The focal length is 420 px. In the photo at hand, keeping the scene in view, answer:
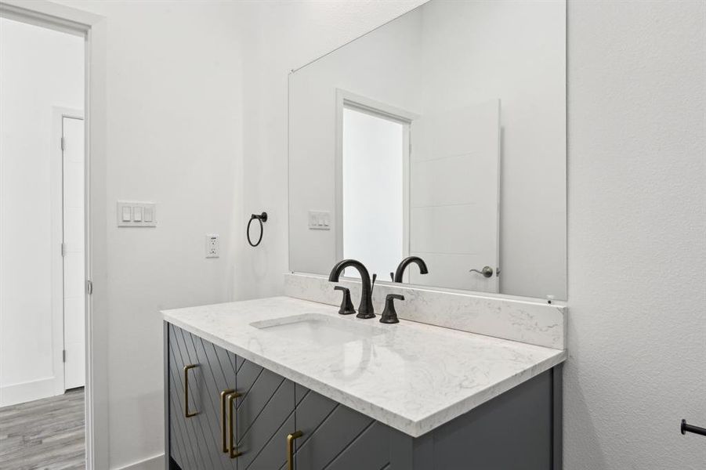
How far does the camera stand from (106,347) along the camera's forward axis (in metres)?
1.78

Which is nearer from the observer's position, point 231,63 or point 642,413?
point 642,413

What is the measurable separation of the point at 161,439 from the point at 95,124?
1.44 meters

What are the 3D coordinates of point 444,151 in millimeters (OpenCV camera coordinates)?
(287, -261, 1303)

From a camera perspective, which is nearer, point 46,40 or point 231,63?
point 231,63

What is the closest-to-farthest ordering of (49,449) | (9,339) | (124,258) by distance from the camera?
(124,258) → (49,449) → (9,339)

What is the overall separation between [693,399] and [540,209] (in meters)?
0.50

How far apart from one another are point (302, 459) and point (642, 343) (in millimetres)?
769

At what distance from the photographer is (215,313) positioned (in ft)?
4.94

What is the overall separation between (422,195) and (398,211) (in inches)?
4.6

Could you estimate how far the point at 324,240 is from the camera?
1771 mm

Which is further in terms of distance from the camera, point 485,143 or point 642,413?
point 485,143

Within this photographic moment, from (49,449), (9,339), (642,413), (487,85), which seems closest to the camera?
(642,413)

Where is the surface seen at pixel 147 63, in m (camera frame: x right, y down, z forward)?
(-0.94, -0.78, 1.91)

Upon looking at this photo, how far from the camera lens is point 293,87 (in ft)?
6.23

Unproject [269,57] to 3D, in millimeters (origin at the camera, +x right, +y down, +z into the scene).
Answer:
(-414, -877, 2057)

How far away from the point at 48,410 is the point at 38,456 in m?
0.67

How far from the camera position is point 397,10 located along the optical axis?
4.77ft

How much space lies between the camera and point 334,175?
174cm

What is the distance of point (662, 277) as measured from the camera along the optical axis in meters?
0.86

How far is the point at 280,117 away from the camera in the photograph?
6.50 feet

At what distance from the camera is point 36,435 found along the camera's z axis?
2309 mm

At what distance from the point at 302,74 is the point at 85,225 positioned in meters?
1.16
